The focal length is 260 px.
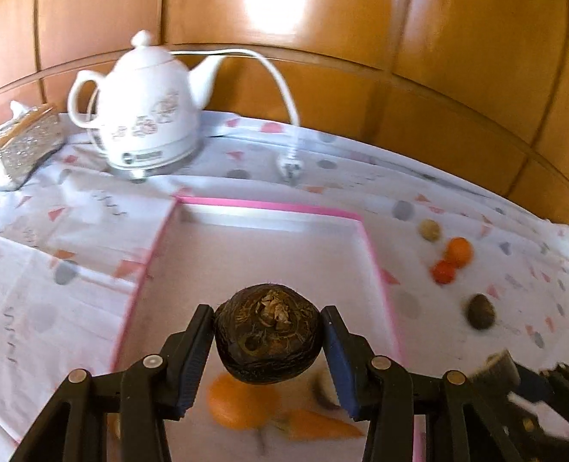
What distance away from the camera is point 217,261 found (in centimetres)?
22.6

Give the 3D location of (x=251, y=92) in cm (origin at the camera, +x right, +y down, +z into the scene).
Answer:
(-5.3, -23.6, 39.9)

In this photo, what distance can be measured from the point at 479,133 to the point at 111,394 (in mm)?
592

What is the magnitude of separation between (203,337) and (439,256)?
0.303m

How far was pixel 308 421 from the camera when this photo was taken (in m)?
0.125

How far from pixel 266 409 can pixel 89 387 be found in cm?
9.7

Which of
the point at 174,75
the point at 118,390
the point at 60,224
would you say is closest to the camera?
the point at 118,390

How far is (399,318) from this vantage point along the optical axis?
0.215 meters

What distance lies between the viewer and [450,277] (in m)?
0.249

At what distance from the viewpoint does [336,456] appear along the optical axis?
122mm

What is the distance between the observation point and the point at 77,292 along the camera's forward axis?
0.176 meters

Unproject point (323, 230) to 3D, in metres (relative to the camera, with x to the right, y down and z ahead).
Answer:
(0.040, -0.001, 0.269)

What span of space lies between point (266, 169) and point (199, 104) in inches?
5.16

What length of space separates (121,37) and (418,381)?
596mm

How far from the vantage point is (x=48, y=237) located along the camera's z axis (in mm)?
211

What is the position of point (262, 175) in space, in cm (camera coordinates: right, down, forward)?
(-2.9, -7.3, 34.3)

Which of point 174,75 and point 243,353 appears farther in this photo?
point 174,75

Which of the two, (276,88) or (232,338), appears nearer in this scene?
(232,338)

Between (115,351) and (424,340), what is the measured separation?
0.245 meters

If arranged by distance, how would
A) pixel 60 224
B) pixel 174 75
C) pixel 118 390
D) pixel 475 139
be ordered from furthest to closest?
1. pixel 475 139
2. pixel 174 75
3. pixel 60 224
4. pixel 118 390

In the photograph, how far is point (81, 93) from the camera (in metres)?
0.393

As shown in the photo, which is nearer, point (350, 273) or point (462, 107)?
point (350, 273)

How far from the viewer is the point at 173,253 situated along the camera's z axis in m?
0.222
